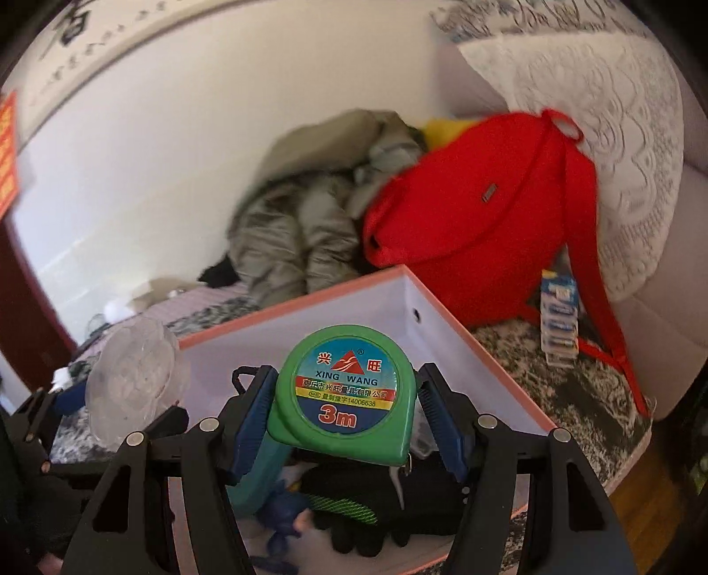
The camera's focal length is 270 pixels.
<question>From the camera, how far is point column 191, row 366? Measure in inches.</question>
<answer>Point column 191, row 366 sits about 13.1 inches away.</answer>
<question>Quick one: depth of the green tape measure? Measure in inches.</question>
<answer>3.9 inches or so.</answer>
